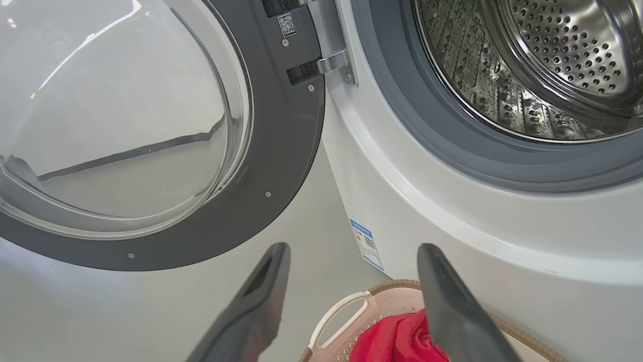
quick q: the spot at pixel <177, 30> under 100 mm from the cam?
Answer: No
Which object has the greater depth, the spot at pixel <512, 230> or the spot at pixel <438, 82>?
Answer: spot at pixel <438, 82>
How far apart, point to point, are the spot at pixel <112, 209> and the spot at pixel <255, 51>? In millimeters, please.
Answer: 225
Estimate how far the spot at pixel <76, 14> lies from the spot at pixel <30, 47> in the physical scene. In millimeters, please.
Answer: 51
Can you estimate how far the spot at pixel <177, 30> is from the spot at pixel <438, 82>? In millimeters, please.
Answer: 281
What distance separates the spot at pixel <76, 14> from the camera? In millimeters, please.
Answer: 290
